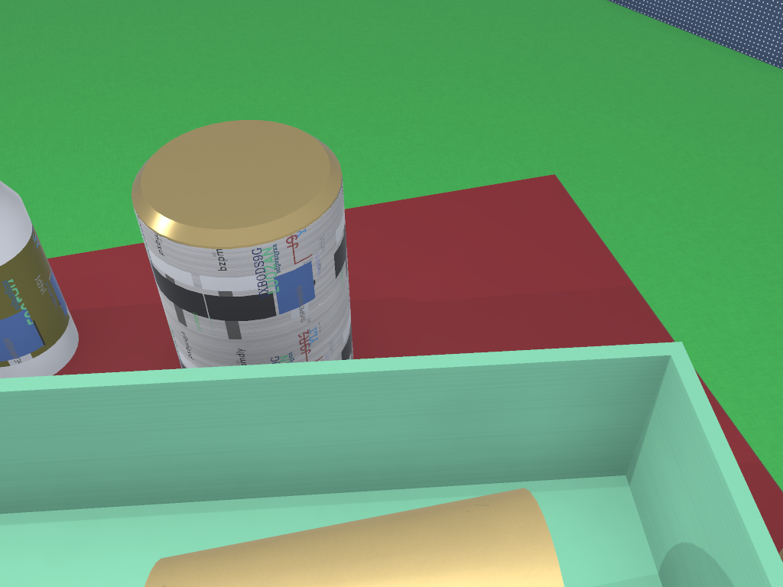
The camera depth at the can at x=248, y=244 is 24.8 cm.
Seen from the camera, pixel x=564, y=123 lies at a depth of 221.3 cm.
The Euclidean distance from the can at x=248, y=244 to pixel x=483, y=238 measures 19.2 cm.
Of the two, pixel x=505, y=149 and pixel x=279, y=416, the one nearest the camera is pixel x=279, y=416.
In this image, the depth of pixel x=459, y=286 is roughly 38.7 cm.
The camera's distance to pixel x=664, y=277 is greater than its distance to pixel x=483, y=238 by 133.2 cm.
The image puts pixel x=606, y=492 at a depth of 29.9 cm.
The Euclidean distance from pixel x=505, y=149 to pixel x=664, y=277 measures 60.1 cm.
